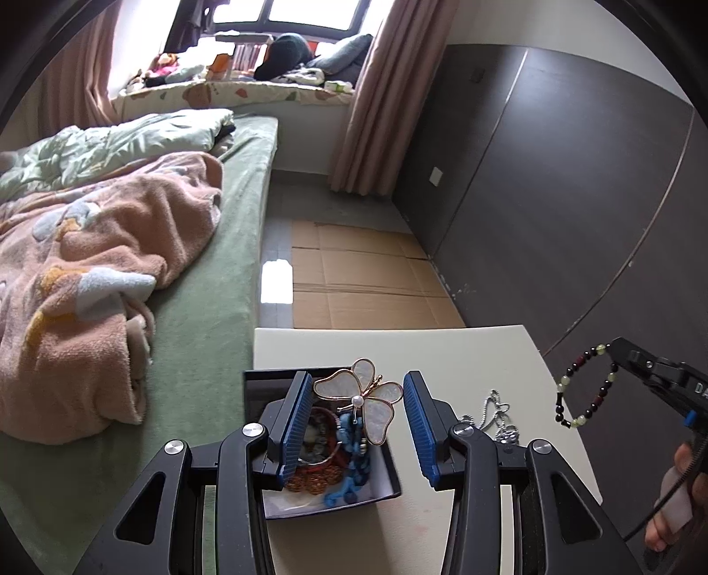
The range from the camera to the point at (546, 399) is 0.324 m.
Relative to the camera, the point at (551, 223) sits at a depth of 0.661 m.
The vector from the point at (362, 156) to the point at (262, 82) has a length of 0.751 m.
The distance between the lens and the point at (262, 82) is 1.055 m.
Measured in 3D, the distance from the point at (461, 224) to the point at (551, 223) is 0.472 m.
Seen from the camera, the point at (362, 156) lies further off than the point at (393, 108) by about 0.205 m.
